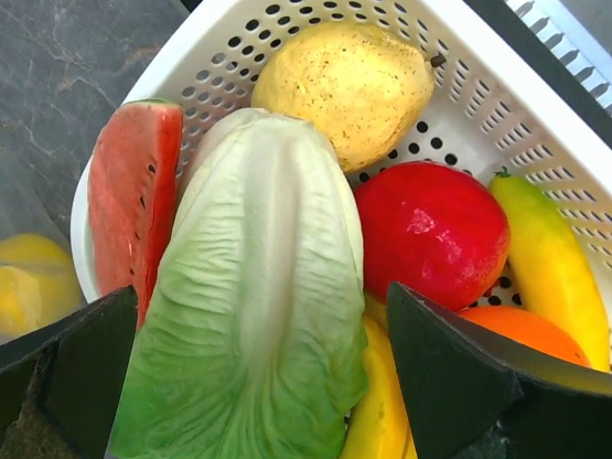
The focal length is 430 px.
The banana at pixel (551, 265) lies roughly 0.142 m from the fingertips.
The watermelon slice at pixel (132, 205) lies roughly 0.088 m from the fingertips.
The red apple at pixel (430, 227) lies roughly 0.084 m from the fingertips.
